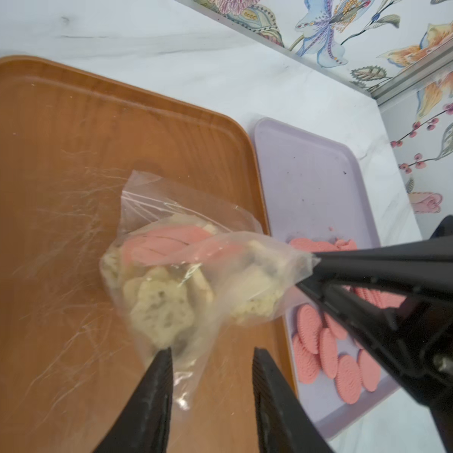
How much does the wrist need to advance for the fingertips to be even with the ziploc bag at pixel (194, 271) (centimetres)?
Roughly 3.4 centimetres ahead of the tips.
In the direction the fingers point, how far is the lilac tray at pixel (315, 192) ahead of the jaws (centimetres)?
Still 24.6 centimetres.
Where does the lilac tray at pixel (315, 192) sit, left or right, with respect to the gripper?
Going by the photo, right.
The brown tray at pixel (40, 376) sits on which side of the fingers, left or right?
The brown tray at pixel (40, 376)? left.
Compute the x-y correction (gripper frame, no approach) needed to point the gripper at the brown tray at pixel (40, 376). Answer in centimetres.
Go 9.5 centimetres left and 4.5 centimetres down.
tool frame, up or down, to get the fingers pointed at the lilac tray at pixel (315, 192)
Shift down.
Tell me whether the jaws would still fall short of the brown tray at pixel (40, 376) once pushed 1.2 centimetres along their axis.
yes
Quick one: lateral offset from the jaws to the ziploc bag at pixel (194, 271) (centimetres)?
1.0 centimetres left, roughly.
